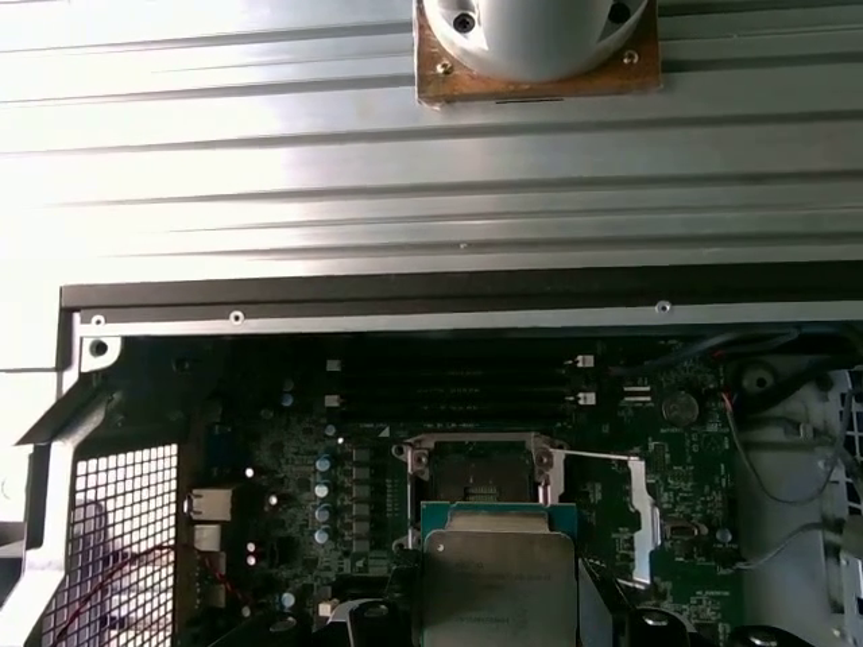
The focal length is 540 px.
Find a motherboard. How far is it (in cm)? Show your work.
Location: (321, 418)
Edge pixels: (202, 464), (734, 491)
Size in pixels = √((734 - 202)² + (491 - 464)²) = 533 px
Real size ≈ 30.5 cm
Depth = focal length × real size / size in pixels = 540 × 30.5 / 533 = 30.9 cm
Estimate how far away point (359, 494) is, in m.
0.307
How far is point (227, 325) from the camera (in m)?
0.177
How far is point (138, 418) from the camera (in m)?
0.229
